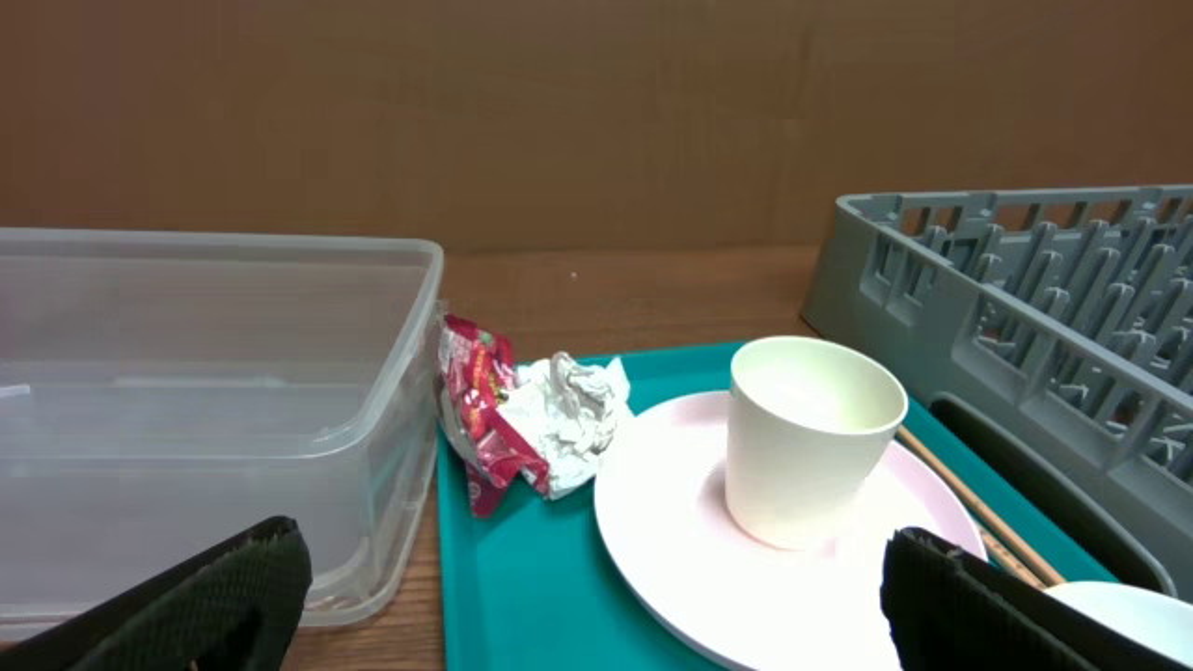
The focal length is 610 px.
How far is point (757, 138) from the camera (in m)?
0.606
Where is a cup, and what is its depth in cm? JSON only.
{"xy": [817, 407], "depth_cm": 30.5}
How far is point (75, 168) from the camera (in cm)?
51.8
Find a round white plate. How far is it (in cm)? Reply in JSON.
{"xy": [768, 606], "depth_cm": 27.0}
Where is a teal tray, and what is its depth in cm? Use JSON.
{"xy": [545, 612], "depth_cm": 26.5}
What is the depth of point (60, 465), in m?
0.203
